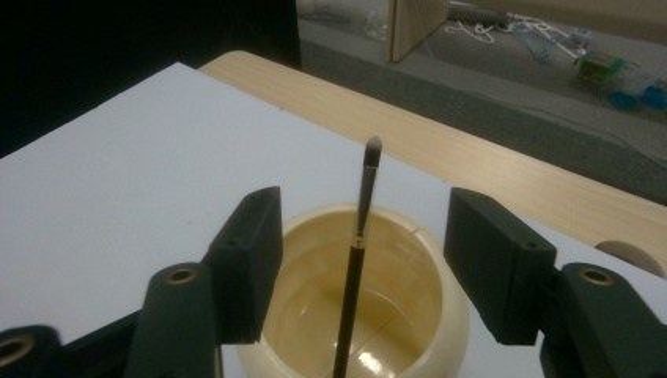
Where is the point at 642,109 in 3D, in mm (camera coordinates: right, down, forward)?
(1284, -333, 1402)

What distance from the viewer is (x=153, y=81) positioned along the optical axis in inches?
17.67

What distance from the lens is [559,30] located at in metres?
1.867

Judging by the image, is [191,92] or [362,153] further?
[191,92]

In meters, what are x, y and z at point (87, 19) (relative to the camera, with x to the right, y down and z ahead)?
(-0.602, -0.418, 0.832)

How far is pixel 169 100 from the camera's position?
41.8 centimetres

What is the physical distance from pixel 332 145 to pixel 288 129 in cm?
5.5

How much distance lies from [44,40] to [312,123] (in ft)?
2.613

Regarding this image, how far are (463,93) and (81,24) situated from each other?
140.7 centimetres

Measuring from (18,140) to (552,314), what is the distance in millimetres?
1076

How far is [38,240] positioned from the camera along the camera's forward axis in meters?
0.290

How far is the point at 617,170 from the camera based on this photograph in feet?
3.962

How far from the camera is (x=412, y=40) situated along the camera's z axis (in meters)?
1.772

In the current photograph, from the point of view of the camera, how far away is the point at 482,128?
1.404m

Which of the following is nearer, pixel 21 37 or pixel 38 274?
pixel 38 274

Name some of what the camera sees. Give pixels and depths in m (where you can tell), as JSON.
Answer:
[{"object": "brush", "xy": [356, 266], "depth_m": 0.165}, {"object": "cup", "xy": [428, 314]}]

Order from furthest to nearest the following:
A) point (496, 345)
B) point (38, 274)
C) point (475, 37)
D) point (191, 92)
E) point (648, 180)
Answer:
point (475, 37)
point (648, 180)
point (191, 92)
point (38, 274)
point (496, 345)

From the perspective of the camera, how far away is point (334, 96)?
0.441m
